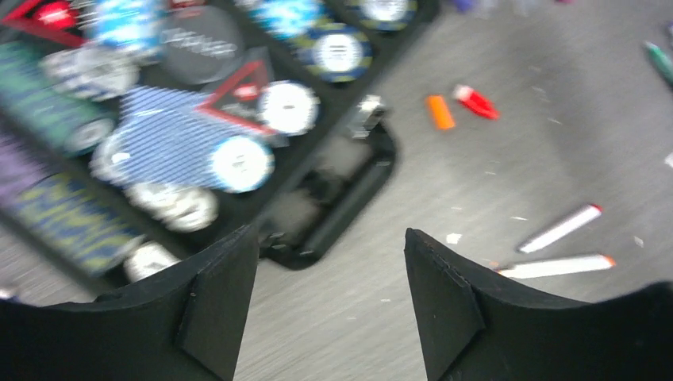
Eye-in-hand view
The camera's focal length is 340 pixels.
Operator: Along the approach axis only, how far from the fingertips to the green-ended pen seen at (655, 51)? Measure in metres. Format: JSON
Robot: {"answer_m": 0.219}
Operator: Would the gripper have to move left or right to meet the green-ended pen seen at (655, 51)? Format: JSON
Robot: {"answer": "right"}
